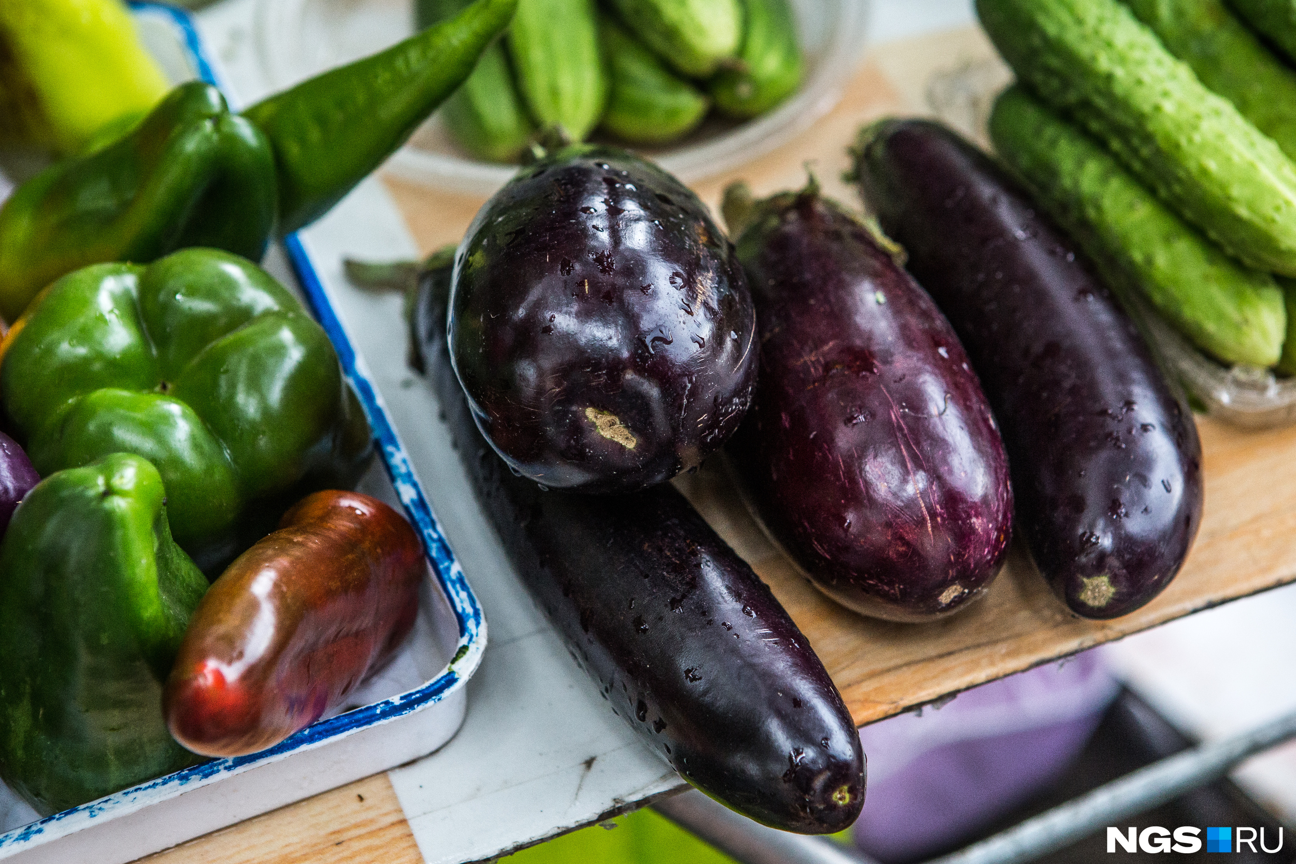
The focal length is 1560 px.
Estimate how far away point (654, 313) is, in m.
0.410
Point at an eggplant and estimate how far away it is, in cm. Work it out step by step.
Position in the image: (666, 626)
Endpoints: (414, 311), (849, 824)
Apparent span = sqrt((849 - 414)^2 + (824 - 311)^2) = 673 px
Real span: about 18.5 cm
Depth = focal length * real span / apparent span = 1560 * 18.5 / 673 = 42.9 cm
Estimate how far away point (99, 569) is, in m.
0.385
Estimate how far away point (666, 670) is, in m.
0.423
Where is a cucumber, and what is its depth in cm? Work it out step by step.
Position in the image: (1141, 236)
Endpoints: (995, 109), (1278, 358)
Apparent span = sqrt((1278 - 995)^2 + (358 - 109)^2) = 377 px
Real span: about 12.9 cm
Depth = focal length * real span / apparent span = 1560 * 12.9 / 377 = 53.4 cm
